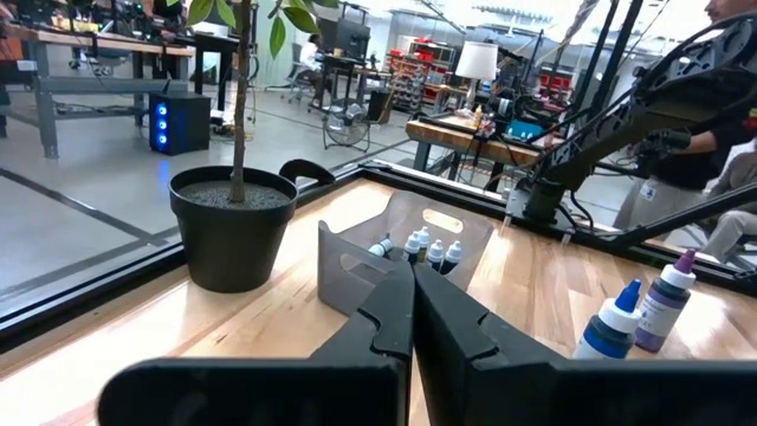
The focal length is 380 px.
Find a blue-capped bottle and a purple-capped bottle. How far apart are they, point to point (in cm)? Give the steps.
Blue-capped bottle: at (606, 343), depth ≈ 30.6 cm
Purple-capped bottle: at (668, 295), depth ≈ 40.6 cm
Gap in the image plane ≈ 12.8 cm
Depth gap = 40.6 − 30.6 = 10.0 cm
Straight-line distance = √(gap in the image plane² + depth gap²) = √(12.8² + 10.0²) = 16.2 cm
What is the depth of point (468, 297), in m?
0.081
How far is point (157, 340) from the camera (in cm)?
30.7
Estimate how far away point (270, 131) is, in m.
3.720
